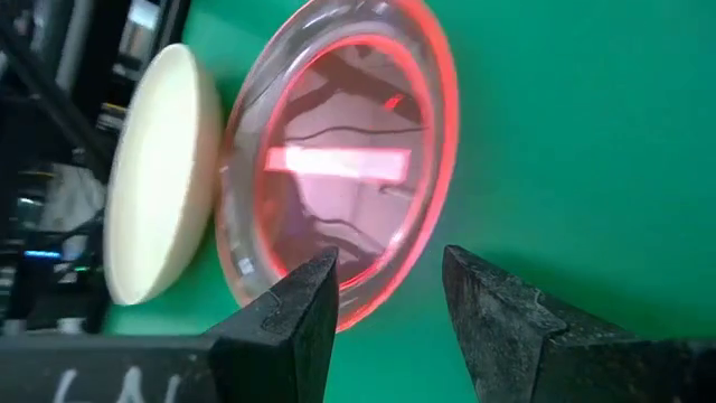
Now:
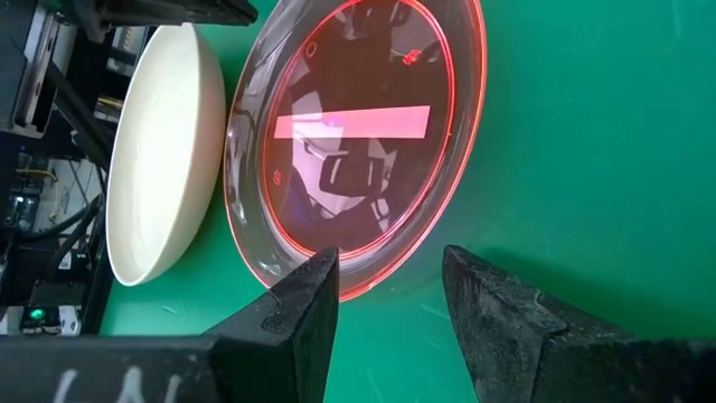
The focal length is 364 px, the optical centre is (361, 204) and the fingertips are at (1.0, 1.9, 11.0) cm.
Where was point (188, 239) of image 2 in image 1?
[186, 259]
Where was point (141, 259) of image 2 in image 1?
[140, 277]
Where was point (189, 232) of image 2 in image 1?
[187, 252]
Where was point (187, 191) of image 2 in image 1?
[183, 217]
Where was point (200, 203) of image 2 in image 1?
[197, 226]
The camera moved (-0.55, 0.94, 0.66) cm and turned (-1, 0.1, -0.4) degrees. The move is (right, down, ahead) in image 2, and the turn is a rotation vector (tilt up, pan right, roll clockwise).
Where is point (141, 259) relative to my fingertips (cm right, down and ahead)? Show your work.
In image 1: (140, 277)
Lens distortion: small
Without the rotation = (140, 277) rotated by (1, -0.1, 0.4) degrees = (139, 269)
Parallax in y = 269 - 259 = 10 px
Pixels from centre = 269 - 204 = 65 px
Depth = (focal length · move down - pixels from centre · move ahead) / parallax = (364 · 0.94 - 65 · 0.66) / 10 = (342.16 - 42.9) / 10 = 299.26 / 10 = 29.9 cm
Right of the camera = (x - centre x) · depth / focal length = (141 - 361) · 29.9 / 364 = -18.1 cm
Down from the camera = (y - centre y) · depth / focal length = (259 - 204) · 29.9 / 364 = 4.5 cm
Offset = (right, down, depth) - fingertips = (-18.1, 4.5, 29.9) - (1.0, 1.9, 11.0) = (-19.1, 2.6, 18.9) cm
Is that point where the fingertips would close? no
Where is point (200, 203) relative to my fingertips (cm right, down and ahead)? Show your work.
In image 1: (197, 226)
Lens distortion: small, but the point shifts too little to triangulate reliably
Depth by eye ≈ 23.7 cm
Right of the camera = (x - centre x) · depth / focal length = (200 - 361) · 23.7 / 364 = -10.5 cm
Down from the camera = (y - centre y) · depth / focal length = (203 - 204) · 23.7 / 364 = -0.1 cm
Offset = (right, down, depth) - fingertips = (-10.5, -0.1, 23.7) - (1.0, 1.9, 11.0) = (-11.5, -2.0, 12.7) cm
Is that point where the fingertips would close? no
